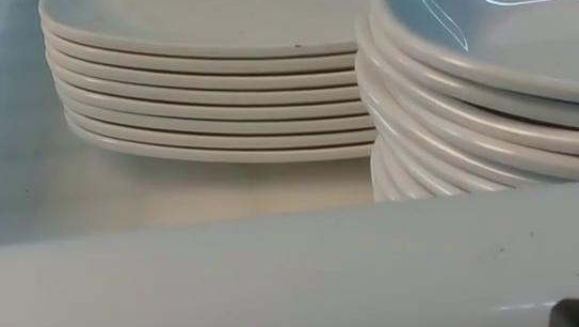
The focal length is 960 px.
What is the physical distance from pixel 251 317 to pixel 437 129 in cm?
9.8

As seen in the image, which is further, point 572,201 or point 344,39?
point 344,39

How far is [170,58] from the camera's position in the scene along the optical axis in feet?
1.173

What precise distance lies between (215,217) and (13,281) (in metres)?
0.232

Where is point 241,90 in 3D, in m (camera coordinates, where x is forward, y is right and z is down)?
(0.364, -0.018, -0.028)

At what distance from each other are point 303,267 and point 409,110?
0.093 meters

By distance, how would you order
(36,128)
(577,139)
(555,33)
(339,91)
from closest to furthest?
(577,139)
(555,33)
(339,91)
(36,128)

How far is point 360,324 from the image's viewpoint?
144mm

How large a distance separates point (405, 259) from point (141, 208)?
254 millimetres

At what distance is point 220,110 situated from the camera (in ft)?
1.209

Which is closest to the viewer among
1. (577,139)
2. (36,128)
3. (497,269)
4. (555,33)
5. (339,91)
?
(497,269)

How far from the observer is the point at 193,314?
147 millimetres

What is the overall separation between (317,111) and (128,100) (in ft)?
0.241

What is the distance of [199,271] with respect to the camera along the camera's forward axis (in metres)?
0.153

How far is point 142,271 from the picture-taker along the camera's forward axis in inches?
6.06

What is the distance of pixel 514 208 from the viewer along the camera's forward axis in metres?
0.158

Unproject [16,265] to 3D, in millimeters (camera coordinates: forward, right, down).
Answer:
(157, -45, 17)

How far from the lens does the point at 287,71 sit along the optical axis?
0.358m

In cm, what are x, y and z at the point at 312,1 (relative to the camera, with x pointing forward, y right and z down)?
(40.8, 1.0, -6.9)

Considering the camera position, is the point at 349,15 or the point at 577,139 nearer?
the point at 577,139

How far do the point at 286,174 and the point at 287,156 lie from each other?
0.023 meters

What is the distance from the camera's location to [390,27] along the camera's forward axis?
0.766 feet
